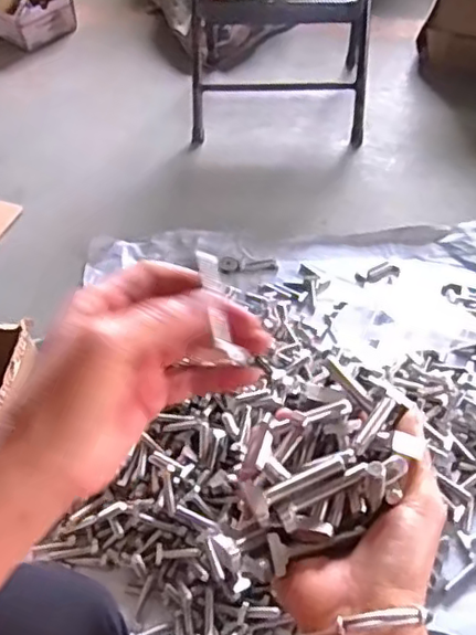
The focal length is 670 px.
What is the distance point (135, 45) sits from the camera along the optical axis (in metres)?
1.598

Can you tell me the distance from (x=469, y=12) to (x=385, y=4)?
1.240 ft

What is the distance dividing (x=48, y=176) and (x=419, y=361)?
736 mm

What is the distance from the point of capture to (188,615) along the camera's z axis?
0.685 metres

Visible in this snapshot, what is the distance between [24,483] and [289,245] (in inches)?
33.35

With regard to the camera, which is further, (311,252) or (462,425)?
(311,252)

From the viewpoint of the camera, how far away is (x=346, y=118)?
132.4 centimetres

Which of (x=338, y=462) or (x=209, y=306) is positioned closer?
(x=209, y=306)

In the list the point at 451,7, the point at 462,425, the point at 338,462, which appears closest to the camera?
the point at 338,462

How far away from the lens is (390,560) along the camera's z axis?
32.0cm

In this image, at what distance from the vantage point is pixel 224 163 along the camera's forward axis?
49.66 inches

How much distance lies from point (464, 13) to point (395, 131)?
310 millimetres

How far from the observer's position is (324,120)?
132.7 centimetres

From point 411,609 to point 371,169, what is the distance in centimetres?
101.3

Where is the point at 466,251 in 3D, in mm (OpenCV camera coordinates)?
(355, -103, 1037)

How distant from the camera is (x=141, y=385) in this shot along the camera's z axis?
33.1 centimetres

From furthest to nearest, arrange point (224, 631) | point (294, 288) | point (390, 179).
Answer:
point (390, 179) > point (294, 288) > point (224, 631)

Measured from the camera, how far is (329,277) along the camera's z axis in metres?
1.027

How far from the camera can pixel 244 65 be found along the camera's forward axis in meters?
1.504

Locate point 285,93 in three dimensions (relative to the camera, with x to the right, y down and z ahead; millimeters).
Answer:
(101, -476, 1409)

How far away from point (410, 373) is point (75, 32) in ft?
4.343

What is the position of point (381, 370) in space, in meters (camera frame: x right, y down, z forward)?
(0.181, 0.067, 0.847)
